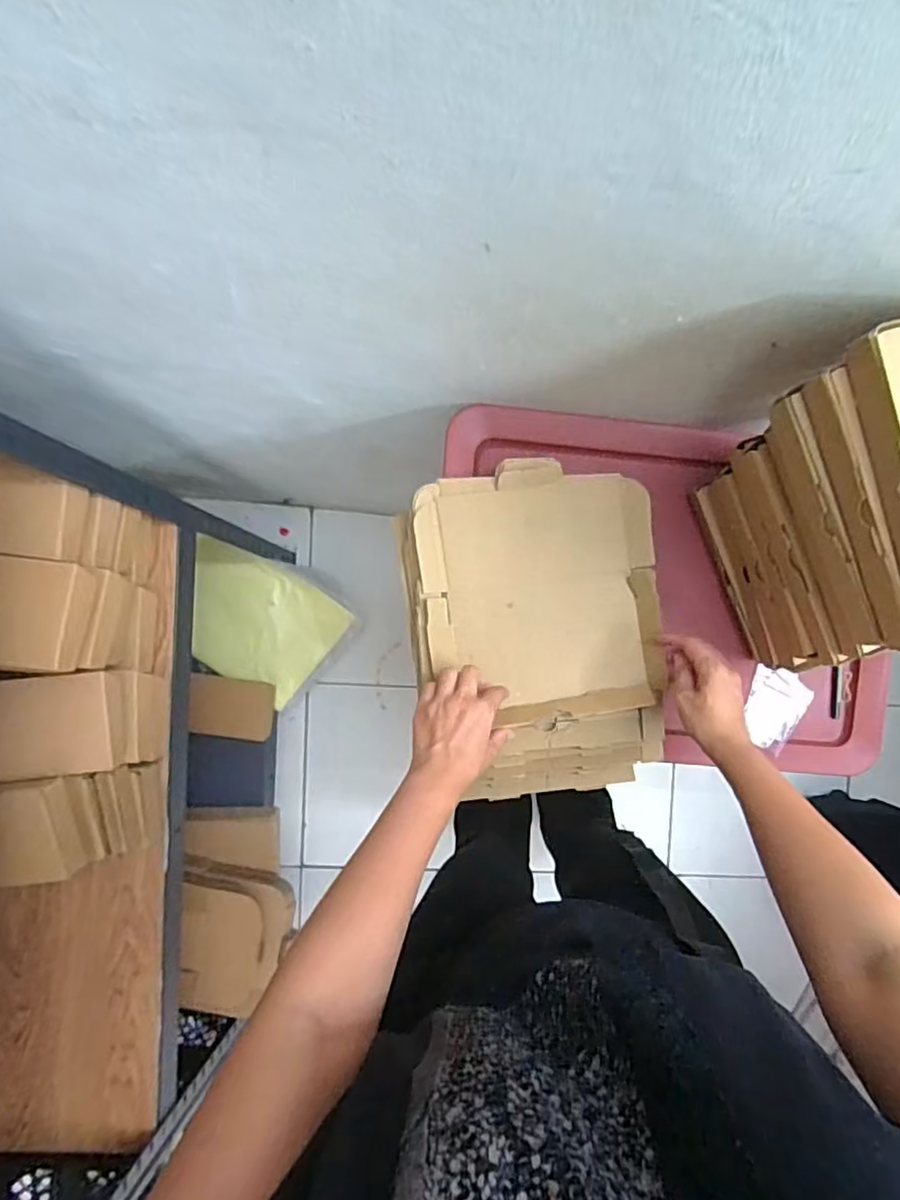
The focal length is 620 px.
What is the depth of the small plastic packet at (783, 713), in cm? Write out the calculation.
Edges: (790, 671), (765, 750)
True size ≈ 9.6 cm
Apparent size = √((790 - 765)² + (750 - 671)²) = 83 px
Distance from the camera = focal length × true size / apparent size = 620 × 9.6 / 83 = 71.7 cm
